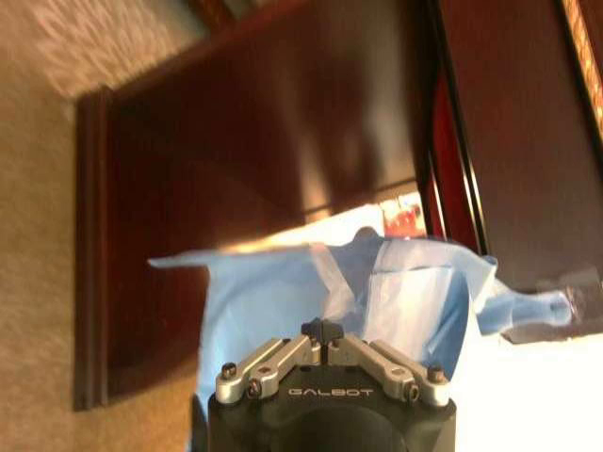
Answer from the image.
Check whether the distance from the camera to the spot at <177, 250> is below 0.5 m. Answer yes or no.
no
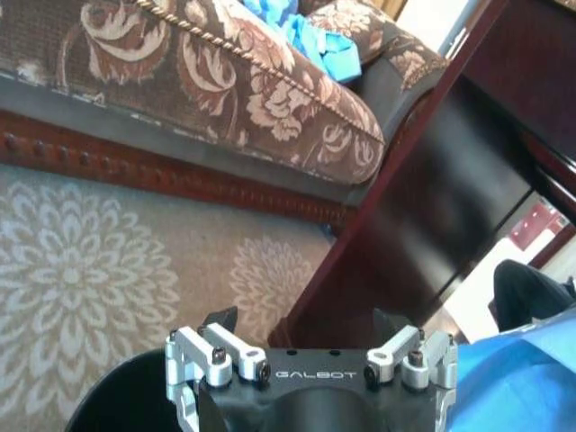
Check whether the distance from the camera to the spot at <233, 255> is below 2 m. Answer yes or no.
yes
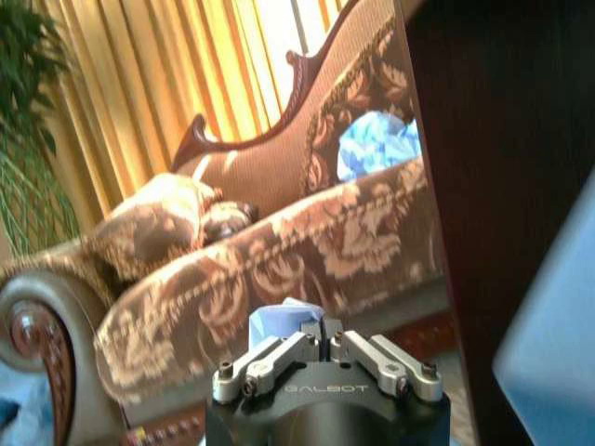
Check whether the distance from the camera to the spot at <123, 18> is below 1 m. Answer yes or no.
no
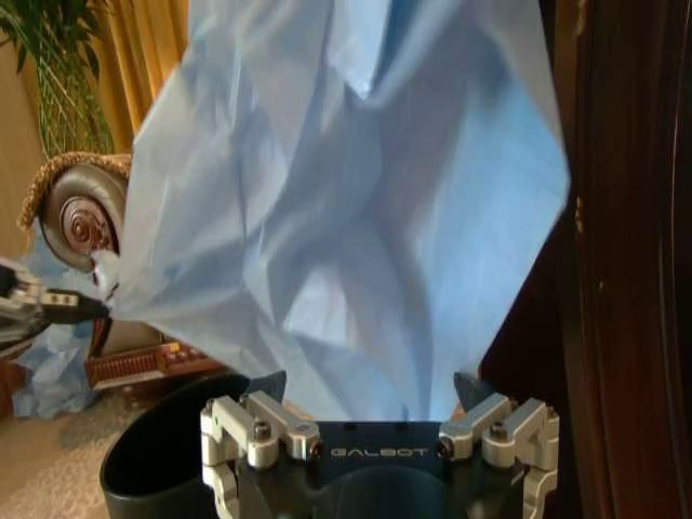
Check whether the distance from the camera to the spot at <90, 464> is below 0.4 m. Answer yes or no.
no
